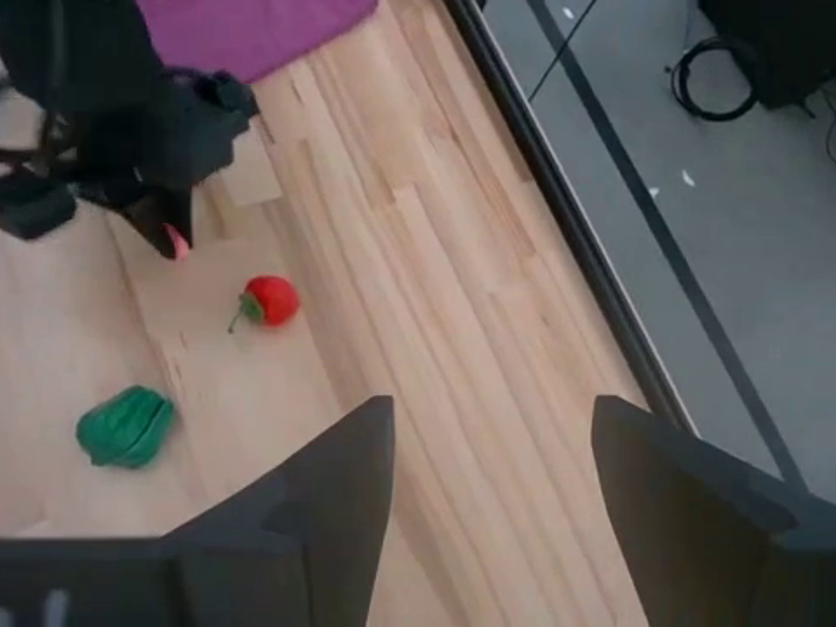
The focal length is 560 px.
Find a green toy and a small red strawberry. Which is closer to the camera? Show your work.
Green toy: pixel (122, 429), depth: about 36.1 cm
Small red strawberry: pixel (269, 298), depth: about 42.6 cm
Compare the depths: 36.1 < 42.6
Closer: green toy
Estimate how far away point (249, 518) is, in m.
0.060
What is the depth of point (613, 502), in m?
0.094
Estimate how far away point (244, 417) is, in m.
0.425
